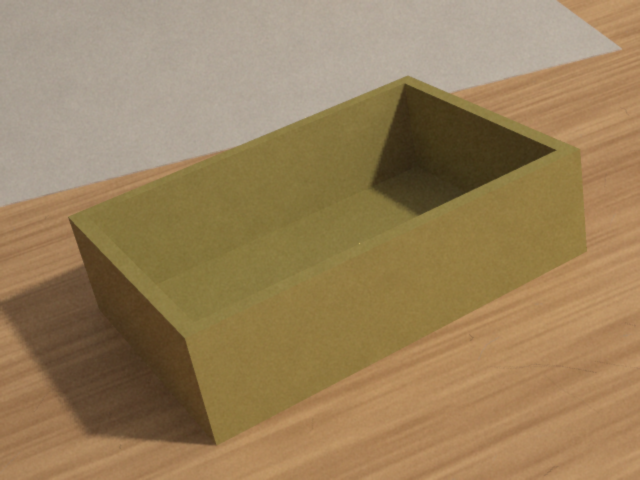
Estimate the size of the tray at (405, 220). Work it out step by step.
Physical size ≈ 17.4 cm
Edges: (124, 338), (579, 149)
Size in pixels = √((579 − 124)² + (338 − 149)²) = 493 px
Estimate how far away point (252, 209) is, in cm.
44.2
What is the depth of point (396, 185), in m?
0.47
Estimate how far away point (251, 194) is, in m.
0.44
